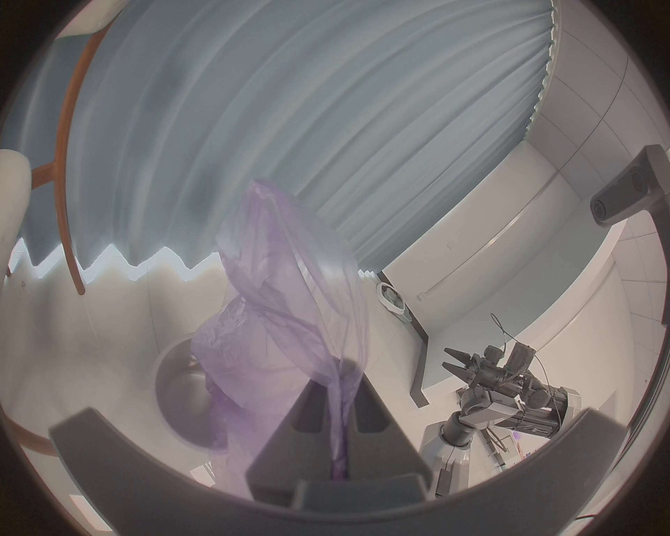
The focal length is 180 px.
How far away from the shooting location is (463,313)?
170.7 cm

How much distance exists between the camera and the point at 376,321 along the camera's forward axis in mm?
1368

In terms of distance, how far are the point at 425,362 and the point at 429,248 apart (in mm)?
1166

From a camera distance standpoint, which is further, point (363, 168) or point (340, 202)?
point (340, 202)

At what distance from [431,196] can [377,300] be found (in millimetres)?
1002

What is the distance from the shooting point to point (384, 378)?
988 millimetres

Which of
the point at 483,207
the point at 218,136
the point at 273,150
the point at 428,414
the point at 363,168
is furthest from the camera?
the point at 483,207

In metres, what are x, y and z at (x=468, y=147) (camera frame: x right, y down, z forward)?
(0.854, -0.772, 0.847)

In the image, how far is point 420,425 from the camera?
888 millimetres

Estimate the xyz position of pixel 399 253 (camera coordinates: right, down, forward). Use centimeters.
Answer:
(69.6, -15.6, 188.2)

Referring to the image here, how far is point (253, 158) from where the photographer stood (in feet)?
1.217

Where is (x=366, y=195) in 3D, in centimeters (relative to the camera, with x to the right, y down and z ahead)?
(15.5, -35.1, 82.8)

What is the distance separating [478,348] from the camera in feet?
3.257

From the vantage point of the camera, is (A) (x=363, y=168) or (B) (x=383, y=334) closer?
(A) (x=363, y=168)

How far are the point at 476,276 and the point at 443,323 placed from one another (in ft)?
2.094

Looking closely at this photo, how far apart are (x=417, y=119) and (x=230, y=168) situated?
0.692 metres

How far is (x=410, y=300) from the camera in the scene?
6.423ft

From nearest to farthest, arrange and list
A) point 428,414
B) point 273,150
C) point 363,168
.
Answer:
point 273,150
point 363,168
point 428,414

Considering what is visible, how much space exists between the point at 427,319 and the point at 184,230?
7.270 ft

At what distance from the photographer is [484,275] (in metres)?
1.598

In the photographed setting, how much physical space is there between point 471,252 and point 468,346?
3.412 feet

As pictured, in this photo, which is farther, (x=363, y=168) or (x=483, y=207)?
(x=483, y=207)

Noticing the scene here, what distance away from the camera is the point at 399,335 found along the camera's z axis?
1497mm
